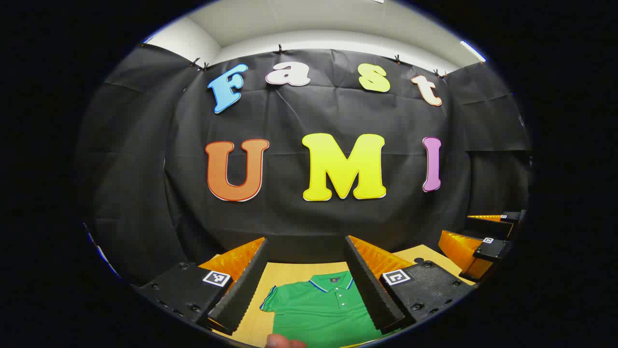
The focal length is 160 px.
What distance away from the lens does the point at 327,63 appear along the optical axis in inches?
23.76

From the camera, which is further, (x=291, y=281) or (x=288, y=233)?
(x=288, y=233)

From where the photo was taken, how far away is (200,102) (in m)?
0.57

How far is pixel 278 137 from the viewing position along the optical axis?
589mm

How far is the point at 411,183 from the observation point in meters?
0.58

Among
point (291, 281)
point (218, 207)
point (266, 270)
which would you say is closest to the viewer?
point (291, 281)

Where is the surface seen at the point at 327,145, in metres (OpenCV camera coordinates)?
(0.076, -0.140, 0.583)

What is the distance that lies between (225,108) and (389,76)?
0.91 meters

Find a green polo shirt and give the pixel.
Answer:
(319, 309)

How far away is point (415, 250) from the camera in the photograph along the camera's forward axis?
554 mm

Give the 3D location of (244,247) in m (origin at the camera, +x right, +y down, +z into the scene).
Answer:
(-0.058, 0.073, 0.119)

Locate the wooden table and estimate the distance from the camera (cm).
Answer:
(289, 273), 50.3 cm

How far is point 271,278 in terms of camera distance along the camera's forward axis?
1.512ft

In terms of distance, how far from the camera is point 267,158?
585mm

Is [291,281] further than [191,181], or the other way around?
[191,181]

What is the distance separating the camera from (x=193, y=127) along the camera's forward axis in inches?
22.12

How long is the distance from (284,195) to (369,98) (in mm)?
628

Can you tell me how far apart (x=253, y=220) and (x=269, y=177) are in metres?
0.21

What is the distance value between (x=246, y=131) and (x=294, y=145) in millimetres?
217
